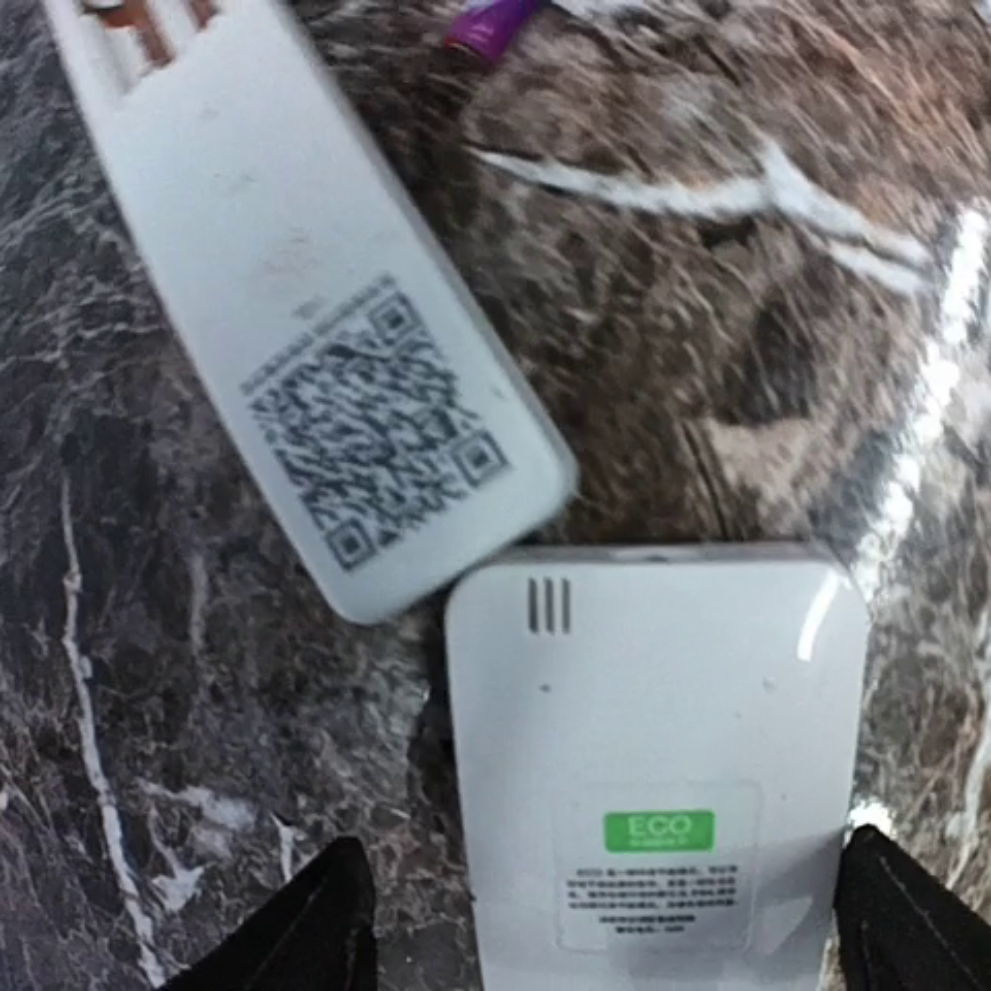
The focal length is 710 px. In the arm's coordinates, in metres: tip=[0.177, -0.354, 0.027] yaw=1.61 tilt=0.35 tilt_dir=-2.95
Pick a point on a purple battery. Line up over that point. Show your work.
Purple battery: pixel (488, 25)
Spot straight below the gripper: (608, 873)
Error right in the image ≈ -0.016 m
Error up in the image ≈ 0.124 m
Image right, in the arm's axes = (cos(yaw), sin(yaw)) = (cos(1.61), sin(1.61)) = (-0.039, 0.999)
Image up, in the arm's axes = (-sin(yaw), cos(yaw)) = (-0.999, -0.039)
Move = error right × image right + error up × image up = -0.016 × (-0.039, 0.999) + 0.124 × (-0.999, -0.039) = (-0.123, -0.021) m
Goal = tip + move = (0.177, -0.354) + (-0.123, -0.021) = (0.054, -0.375) m
Distance to move = √((-0.123)² + (-0.021)²) = 0.125 m
Lined up before moving (within 0.02 m)? 0.125 ≥ 0.02, so no
